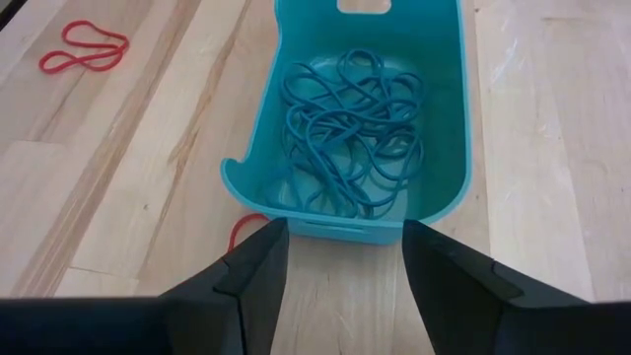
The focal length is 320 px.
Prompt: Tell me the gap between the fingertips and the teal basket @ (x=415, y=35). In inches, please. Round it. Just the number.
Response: 6

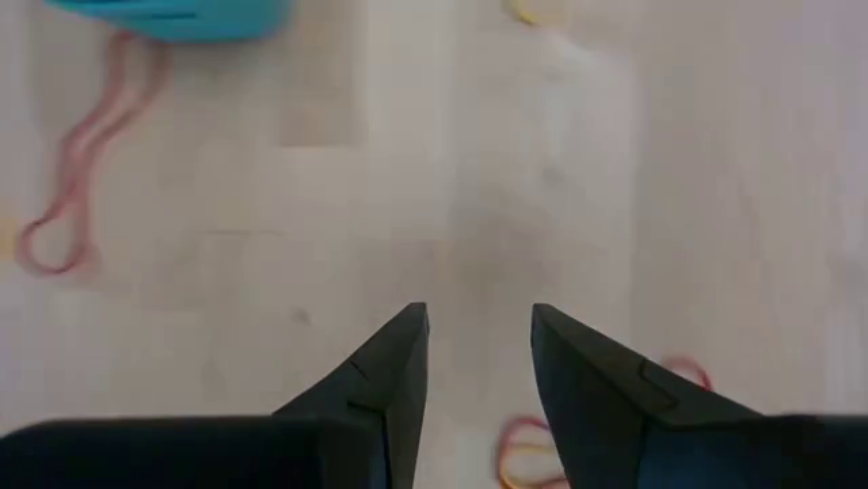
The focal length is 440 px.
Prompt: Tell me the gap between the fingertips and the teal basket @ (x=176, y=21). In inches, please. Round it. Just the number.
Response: 8

